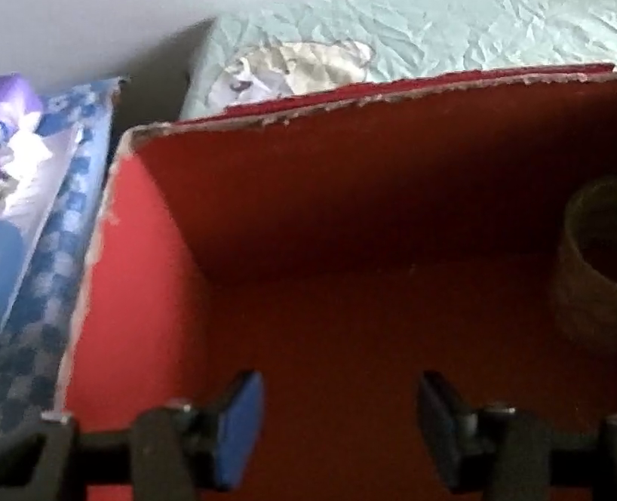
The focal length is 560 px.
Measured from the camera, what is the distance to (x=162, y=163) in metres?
0.278

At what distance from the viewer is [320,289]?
1.145ft

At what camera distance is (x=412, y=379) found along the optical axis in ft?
0.986

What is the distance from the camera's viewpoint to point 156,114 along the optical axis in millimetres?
734

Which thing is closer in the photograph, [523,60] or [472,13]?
[523,60]

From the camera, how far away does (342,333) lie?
32.8 centimetres

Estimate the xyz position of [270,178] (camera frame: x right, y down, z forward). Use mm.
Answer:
(-20, -37, 287)

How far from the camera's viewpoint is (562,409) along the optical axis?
0.883 feet

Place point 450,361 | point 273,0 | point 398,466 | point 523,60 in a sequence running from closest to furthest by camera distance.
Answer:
point 398,466 → point 450,361 → point 523,60 → point 273,0

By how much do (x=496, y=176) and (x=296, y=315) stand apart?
14.4 cm

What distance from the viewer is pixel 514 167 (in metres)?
0.282

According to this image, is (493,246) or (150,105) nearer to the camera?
(493,246)

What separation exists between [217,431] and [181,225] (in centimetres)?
22.7

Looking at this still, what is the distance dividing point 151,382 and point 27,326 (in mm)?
200

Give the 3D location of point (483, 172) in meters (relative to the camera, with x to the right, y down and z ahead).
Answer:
(0.092, -0.041, 0.285)

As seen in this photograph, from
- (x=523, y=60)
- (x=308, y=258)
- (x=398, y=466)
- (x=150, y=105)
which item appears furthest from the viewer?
(x=150, y=105)

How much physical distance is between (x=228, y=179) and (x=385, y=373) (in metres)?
0.136

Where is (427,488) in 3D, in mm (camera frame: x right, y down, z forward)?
(58, 120, 260)

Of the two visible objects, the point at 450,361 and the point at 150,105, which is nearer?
the point at 450,361

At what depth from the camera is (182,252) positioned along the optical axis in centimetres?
32.3

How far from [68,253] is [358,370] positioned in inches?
10.72

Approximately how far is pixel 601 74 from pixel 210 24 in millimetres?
512

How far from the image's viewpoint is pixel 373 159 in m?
0.278
